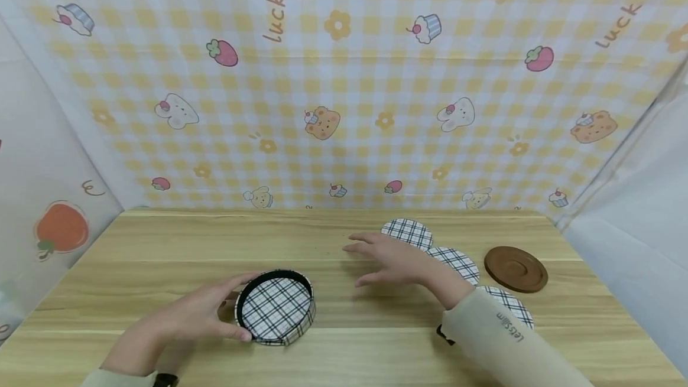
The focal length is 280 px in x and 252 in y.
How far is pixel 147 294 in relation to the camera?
45.9 centimetres

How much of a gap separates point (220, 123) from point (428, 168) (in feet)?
1.394

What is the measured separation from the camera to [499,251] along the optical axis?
56.3cm

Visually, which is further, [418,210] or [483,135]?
[418,210]

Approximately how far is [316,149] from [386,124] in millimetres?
144

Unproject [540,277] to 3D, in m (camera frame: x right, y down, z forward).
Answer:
(0.366, 0.173, 0.511)

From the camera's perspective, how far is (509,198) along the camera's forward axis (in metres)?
0.649

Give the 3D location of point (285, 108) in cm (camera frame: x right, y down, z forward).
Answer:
(-10.2, -16.5, 48.7)

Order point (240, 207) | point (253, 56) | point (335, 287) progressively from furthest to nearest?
point (240, 207) > point (335, 287) > point (253, 56)

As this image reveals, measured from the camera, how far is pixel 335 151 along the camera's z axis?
1.794 feet

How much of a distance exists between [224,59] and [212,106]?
92mm

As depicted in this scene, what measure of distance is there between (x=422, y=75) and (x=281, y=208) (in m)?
0.423

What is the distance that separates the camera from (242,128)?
0.519 meters

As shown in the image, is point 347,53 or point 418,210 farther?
point 418,210

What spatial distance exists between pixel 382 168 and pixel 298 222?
22.8 cm

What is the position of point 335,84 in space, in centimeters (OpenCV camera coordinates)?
(-1.4, -20.2, 46.6)

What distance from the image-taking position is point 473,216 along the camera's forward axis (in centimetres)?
64.6

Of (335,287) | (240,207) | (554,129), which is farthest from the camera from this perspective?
(240,207)

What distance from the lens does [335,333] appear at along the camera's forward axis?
427 mm

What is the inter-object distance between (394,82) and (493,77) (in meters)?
0.169

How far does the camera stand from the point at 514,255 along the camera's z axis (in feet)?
1.807

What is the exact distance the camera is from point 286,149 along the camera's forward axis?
54.7 centimetres

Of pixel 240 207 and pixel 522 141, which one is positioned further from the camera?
pixel 240 207
